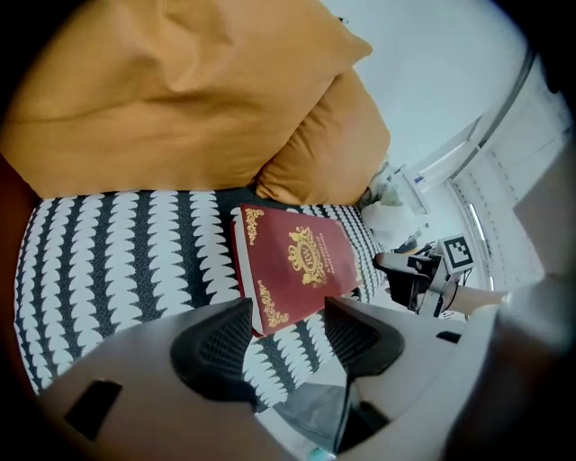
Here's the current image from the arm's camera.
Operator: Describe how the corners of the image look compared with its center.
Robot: The corners fade to black, while the center is brighter and clearly visible.
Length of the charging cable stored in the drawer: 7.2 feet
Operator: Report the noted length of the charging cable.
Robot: The charging cable is noted as 7.2 feet long.
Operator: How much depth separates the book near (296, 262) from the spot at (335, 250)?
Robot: 7.3 centimeters
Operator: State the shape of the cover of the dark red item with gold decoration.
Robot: The cover is rectangular.
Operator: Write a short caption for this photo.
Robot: Gripper reaching toward a red book
